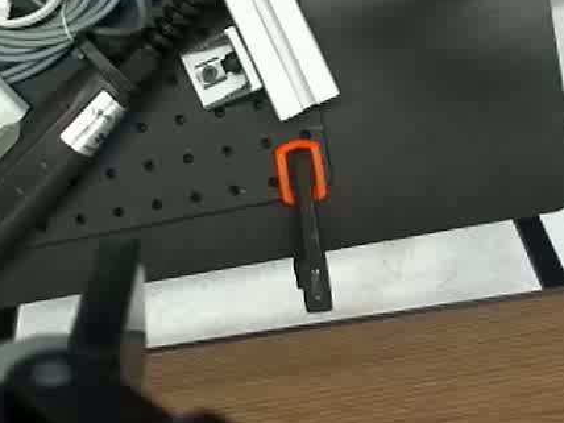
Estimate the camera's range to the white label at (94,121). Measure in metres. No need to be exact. around 0.58 m
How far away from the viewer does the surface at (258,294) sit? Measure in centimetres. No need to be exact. around 137 cm
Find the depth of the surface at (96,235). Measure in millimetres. around 633 mm
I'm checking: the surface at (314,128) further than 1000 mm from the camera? no
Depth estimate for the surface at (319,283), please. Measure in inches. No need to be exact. around 24 in
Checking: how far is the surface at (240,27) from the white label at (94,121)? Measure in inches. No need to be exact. around 4 in
